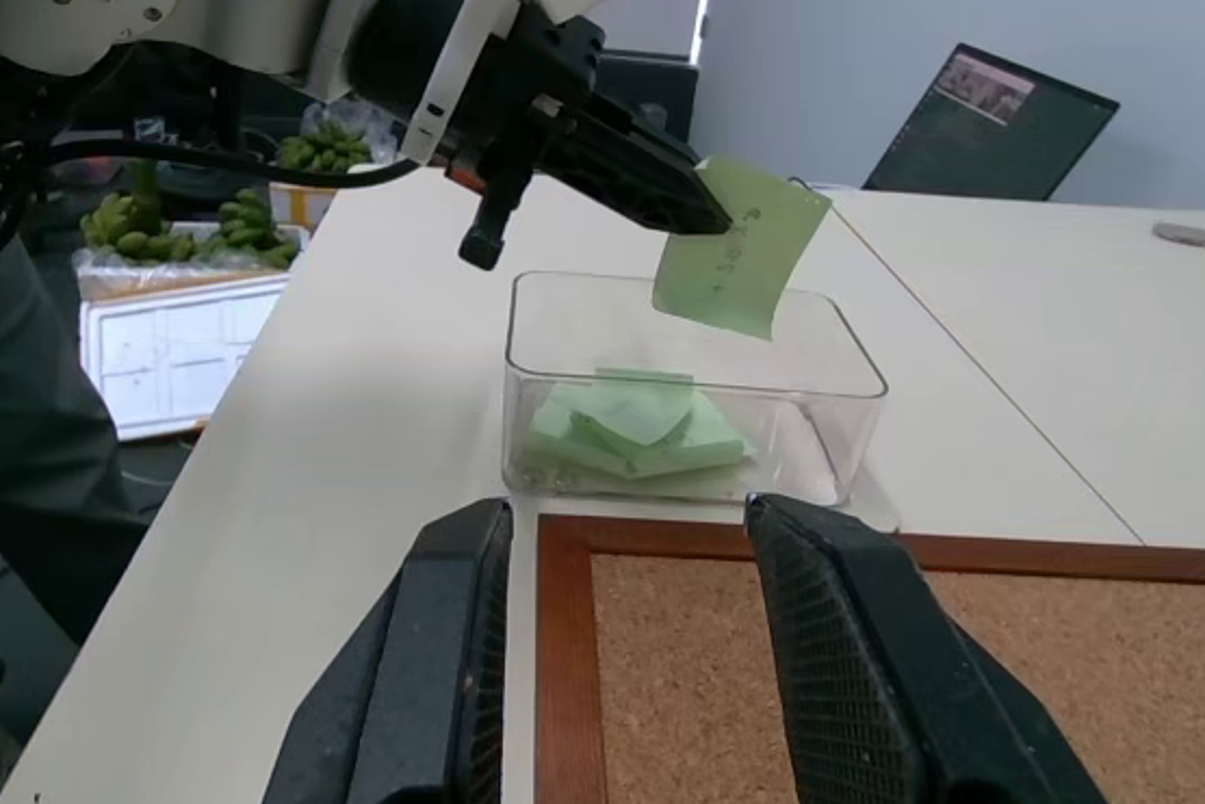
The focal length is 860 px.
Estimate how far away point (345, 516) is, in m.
0.31
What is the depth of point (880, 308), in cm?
52.1
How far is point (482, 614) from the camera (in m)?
0.07
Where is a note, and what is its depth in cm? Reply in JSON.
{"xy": [735, 245], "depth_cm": 31.0}
